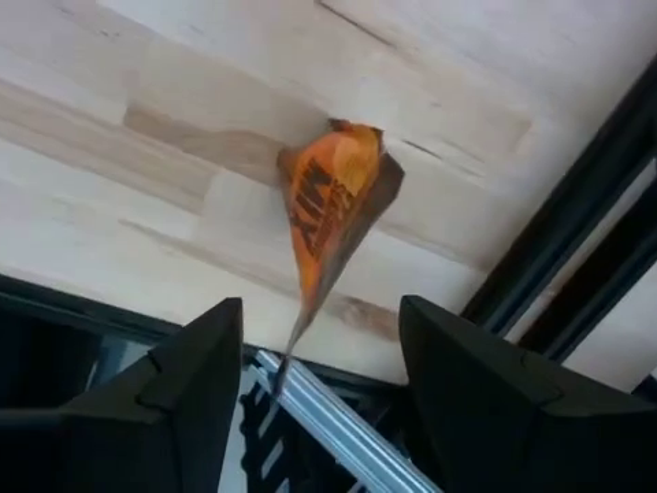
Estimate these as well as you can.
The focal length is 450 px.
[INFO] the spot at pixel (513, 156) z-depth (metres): 0.24
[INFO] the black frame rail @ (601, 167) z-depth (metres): 0.24
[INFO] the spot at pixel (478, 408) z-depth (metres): 0.07
